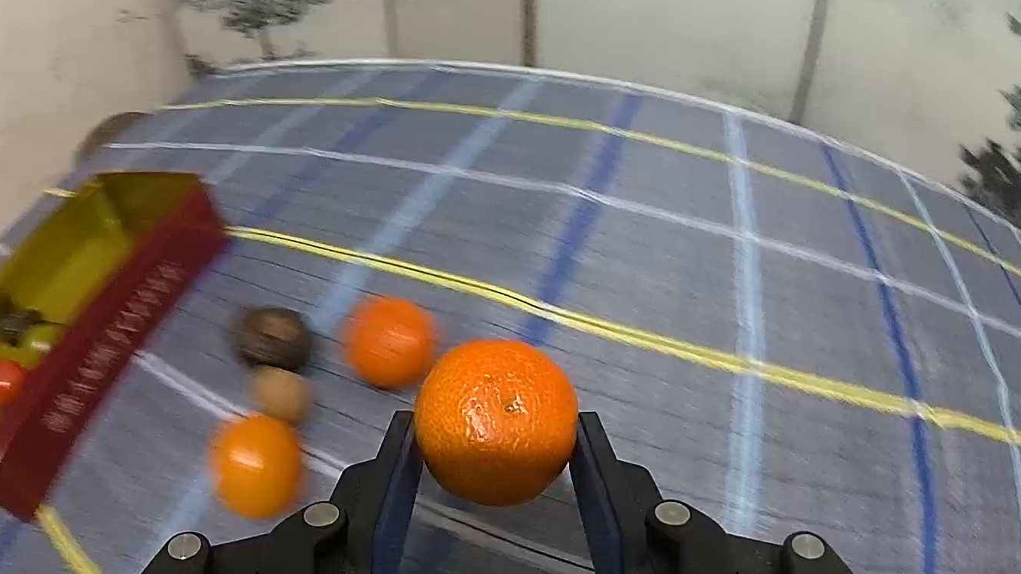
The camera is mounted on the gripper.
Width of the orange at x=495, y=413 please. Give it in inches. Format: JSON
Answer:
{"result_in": 1.5}
